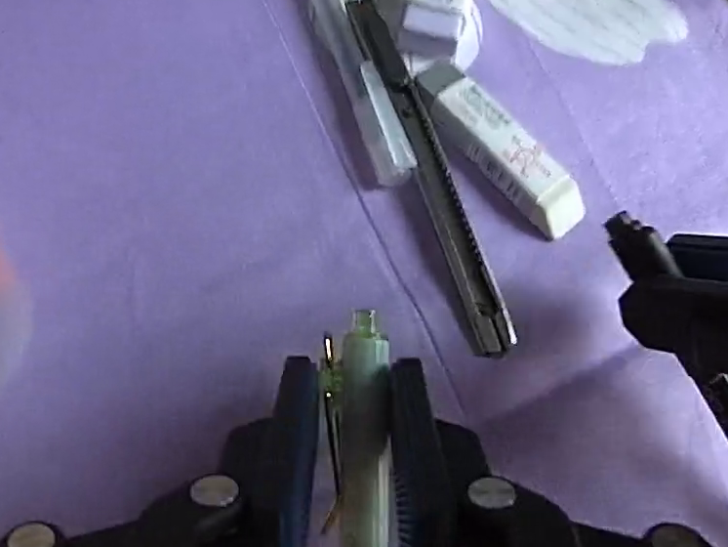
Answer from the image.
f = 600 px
To retreat from the white eraser, should a gripper at the image's centre head right or left in the picture?
A) left
B) right
Answer: A)
In which direction, left or right, would the white eraser travel across the frame if it were taken away from the middle?
A) left
B) right
Answer: B)
